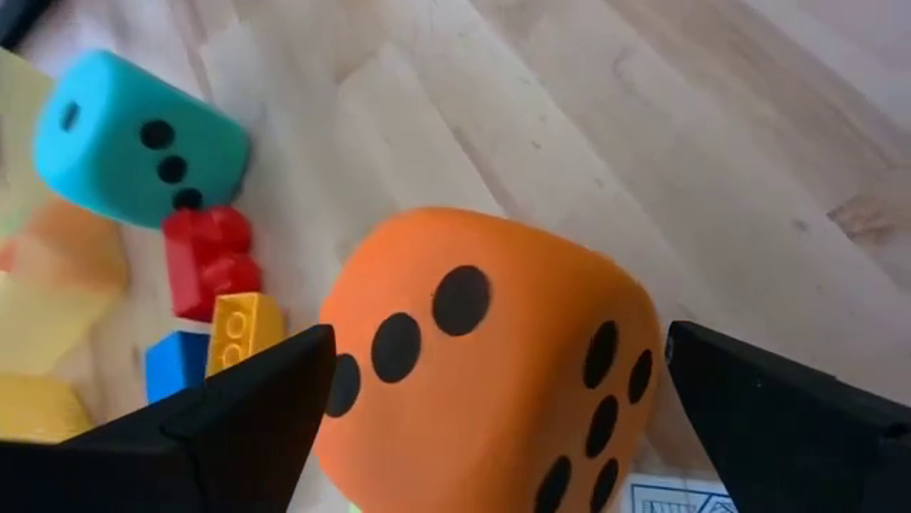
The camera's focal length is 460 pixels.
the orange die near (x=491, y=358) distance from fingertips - 1.7 centimeters
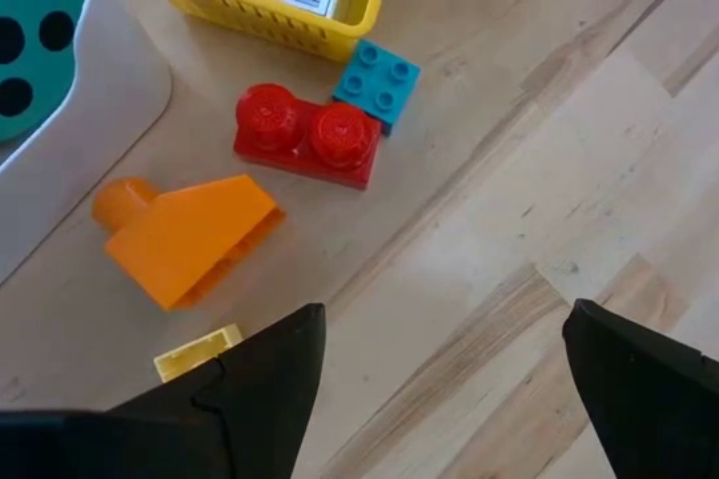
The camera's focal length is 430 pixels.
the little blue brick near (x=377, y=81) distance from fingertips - 13.4 centimeters
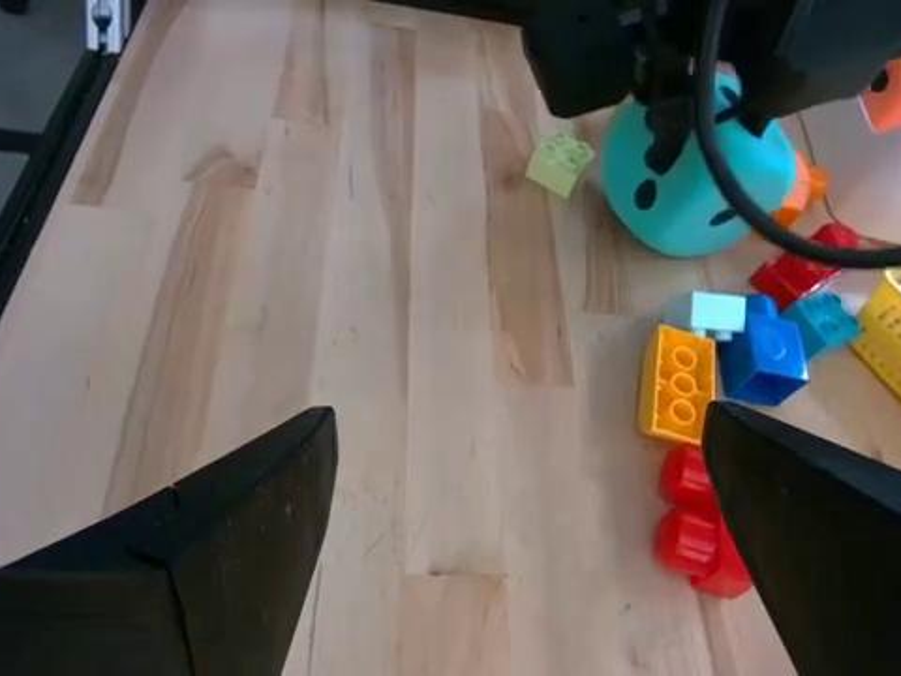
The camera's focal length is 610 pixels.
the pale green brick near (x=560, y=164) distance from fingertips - 31.3 centimeters
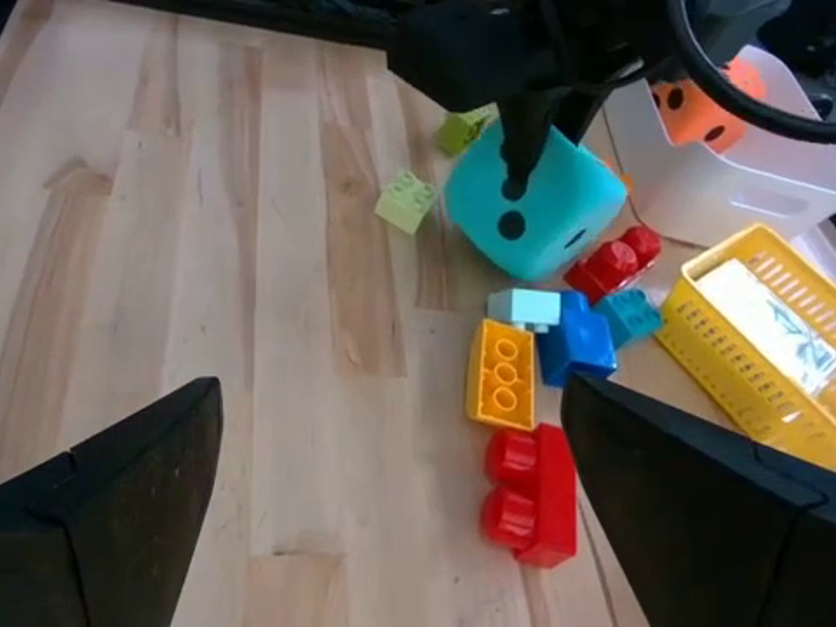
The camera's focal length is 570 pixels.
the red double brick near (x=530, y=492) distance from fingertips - 20.1 centimeters
